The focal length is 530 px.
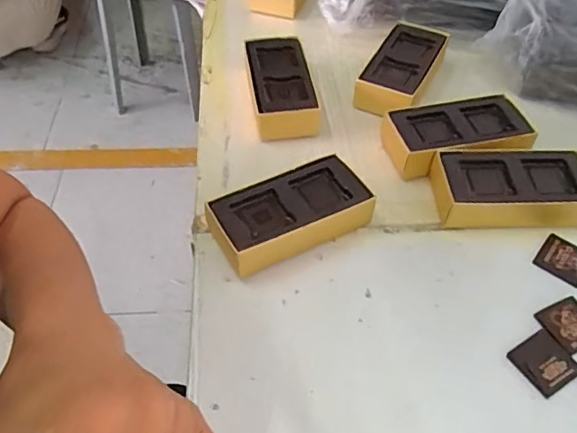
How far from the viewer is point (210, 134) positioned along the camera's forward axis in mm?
478

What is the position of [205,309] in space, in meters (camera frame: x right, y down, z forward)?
(-0.057, 0.064, 0.361)

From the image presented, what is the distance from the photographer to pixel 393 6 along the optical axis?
53.5cm

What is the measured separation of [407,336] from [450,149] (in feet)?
0.52

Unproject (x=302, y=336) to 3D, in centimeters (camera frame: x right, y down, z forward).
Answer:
(0.9, 8.0, 35.1)

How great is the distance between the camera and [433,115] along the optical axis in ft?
1.49

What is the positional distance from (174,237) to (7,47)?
919 mm

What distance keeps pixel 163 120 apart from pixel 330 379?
1.48 m

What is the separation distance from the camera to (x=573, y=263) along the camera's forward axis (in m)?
0.39

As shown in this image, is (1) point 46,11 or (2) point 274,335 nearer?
(2) point 274,335

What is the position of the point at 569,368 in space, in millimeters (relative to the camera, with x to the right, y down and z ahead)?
(177, 96, 339)

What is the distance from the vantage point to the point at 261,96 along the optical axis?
465 millimetres

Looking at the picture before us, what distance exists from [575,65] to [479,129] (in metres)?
0.10

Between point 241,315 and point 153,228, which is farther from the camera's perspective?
point 153,228

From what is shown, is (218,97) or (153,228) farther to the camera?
(153,228)

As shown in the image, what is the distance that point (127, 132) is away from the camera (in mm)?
1679

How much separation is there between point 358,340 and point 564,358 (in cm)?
13.0

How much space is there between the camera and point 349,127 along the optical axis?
1.618 feet

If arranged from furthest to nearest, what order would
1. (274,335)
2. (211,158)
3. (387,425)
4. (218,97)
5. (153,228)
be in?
(153,228)
(218,97)
(211,158)
(274,335)
(387,425)

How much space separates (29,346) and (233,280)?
16.7 cm

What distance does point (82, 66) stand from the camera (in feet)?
6.09

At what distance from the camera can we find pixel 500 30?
495mm

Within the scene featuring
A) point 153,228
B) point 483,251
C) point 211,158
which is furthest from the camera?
point 153,228
